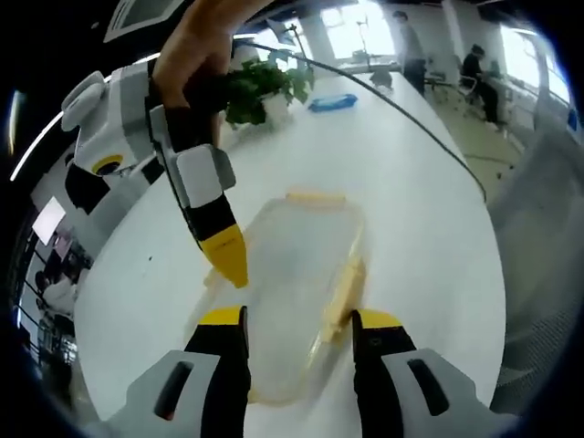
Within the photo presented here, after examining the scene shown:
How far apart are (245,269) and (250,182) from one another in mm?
305

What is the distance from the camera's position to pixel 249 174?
0.421 metres

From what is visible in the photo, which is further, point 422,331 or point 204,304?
point 204,304

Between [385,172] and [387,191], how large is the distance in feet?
0.155

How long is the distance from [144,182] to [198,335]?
112.37 inches

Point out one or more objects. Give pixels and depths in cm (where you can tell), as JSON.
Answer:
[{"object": "white desk", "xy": [429, 211], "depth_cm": 20.9}, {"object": "clear plastic food container", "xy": [297, 293]}]

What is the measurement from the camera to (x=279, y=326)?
176mm

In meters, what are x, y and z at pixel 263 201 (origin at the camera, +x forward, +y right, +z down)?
(0.330, -0.059, -0.032)

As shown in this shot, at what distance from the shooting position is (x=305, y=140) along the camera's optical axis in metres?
0.460

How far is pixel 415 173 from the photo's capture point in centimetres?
26.2

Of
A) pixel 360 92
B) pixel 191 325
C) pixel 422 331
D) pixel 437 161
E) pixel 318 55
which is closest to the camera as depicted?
pixel 422 331

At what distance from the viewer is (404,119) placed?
410mm

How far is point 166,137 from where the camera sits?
0.086m

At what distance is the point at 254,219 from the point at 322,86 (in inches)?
47.35

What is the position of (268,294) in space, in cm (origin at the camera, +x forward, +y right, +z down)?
(20.5, -3.2, 8.4)

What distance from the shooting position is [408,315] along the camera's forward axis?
14.2cm

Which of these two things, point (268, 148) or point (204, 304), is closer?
point (204, 304)

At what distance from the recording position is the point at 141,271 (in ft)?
1.025
